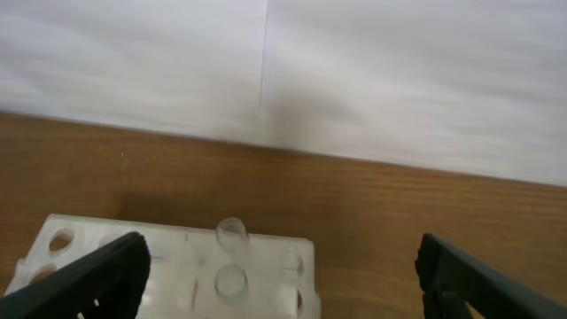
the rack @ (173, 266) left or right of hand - Left
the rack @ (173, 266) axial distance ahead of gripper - 57 mm
